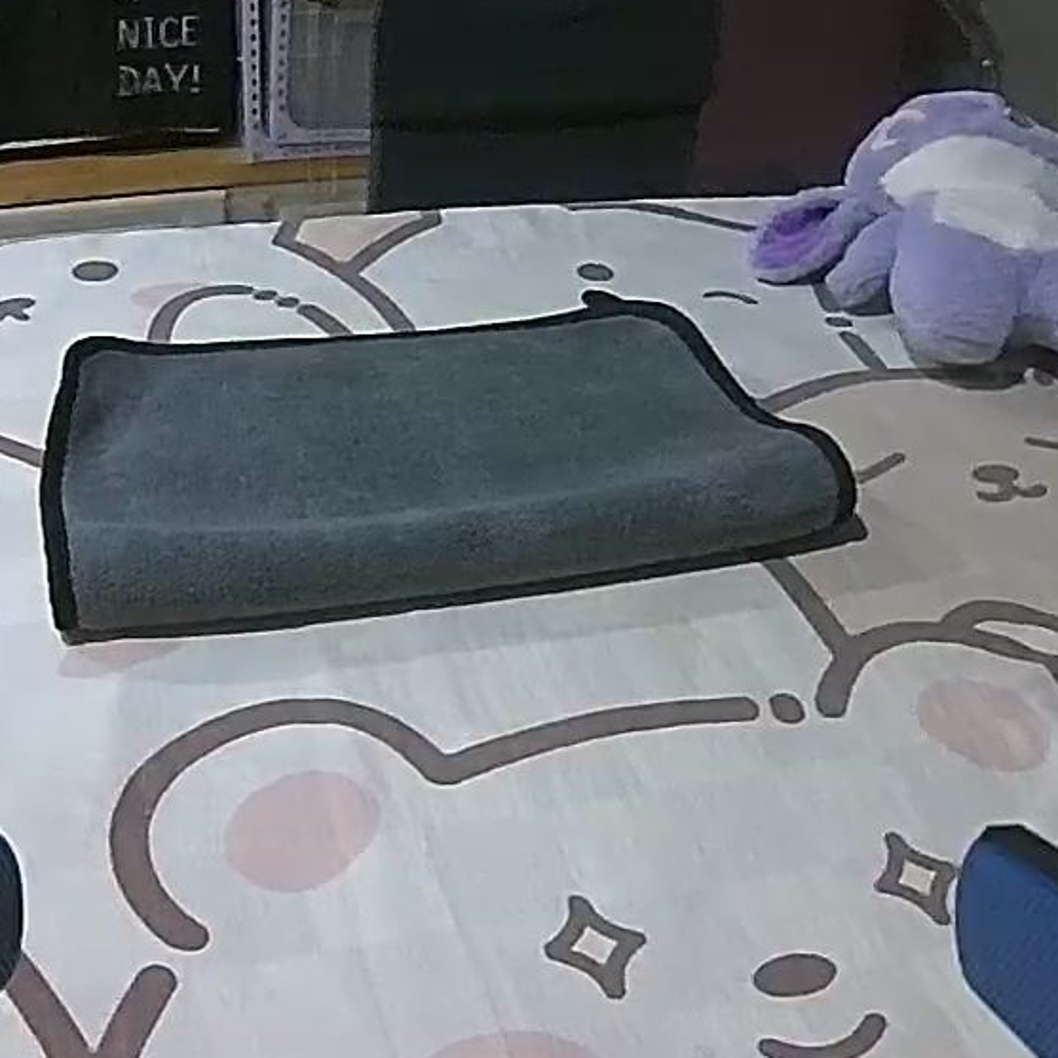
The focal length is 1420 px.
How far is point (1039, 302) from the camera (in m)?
0.647
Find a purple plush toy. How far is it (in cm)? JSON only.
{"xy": [971, 223], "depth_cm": 67.7}
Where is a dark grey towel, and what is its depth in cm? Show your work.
Location: (276, 479)
Edge pixels: (42, 493), (822, 433)
Apparent span = √((822 - 42)² + (493 - 433)²) = 782 px
Physical span ≈ 30.2 cm
Depth = focal length × physical span / apparent span = 1420 × 30.2 / 782 = 54.8 cm
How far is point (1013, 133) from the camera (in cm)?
72.6
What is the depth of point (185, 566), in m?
0.468
